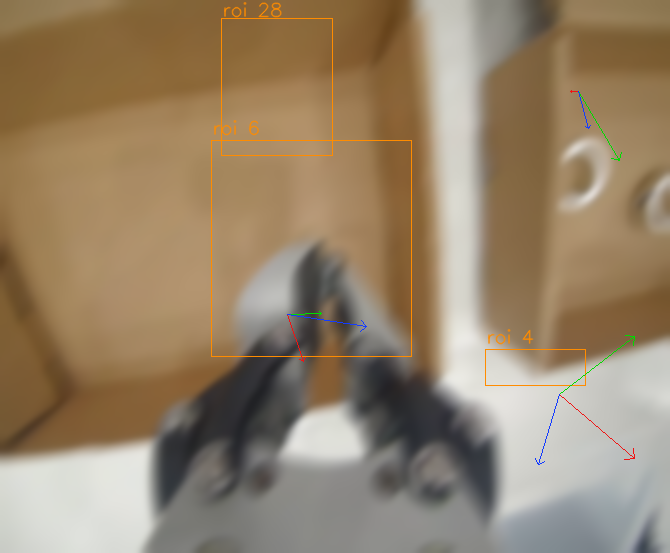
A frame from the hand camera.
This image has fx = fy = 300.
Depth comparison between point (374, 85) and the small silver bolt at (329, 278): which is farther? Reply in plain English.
Probably point (374, 85).
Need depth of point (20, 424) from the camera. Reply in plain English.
It's about 191 millimetres away.
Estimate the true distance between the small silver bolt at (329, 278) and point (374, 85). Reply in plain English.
Close to 153 millimetres.
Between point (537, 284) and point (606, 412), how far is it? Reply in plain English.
I'd say 280 millimetres.
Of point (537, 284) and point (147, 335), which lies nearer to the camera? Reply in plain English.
That's point (537, 284).
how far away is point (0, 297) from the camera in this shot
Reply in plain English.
I'd estimate 187 millimetres.
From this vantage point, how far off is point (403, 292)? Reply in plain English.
226 millimetres or so.
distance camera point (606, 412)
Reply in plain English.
336 millimetres.
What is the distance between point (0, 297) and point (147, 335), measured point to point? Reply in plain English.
About 102 millimetres apart.
